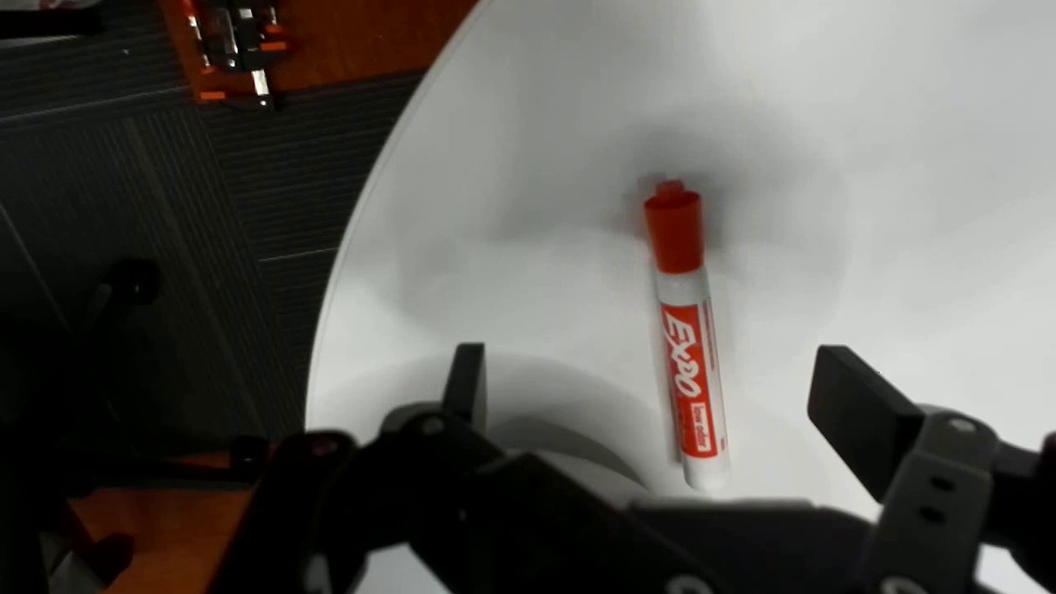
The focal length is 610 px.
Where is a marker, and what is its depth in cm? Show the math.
Location: (690, 334)
Endpoints: (663, 338), (713, 333)
Apparent size = √((713 - 663)² + (338 - 333)²) = 50 px
True size ≈ 1.7 cm
Depth = focal length × true size / apparent size = 610 × 1.7 / 50 = 20.7 cm
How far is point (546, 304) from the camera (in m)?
0.211
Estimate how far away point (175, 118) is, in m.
0.870
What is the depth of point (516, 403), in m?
0.232
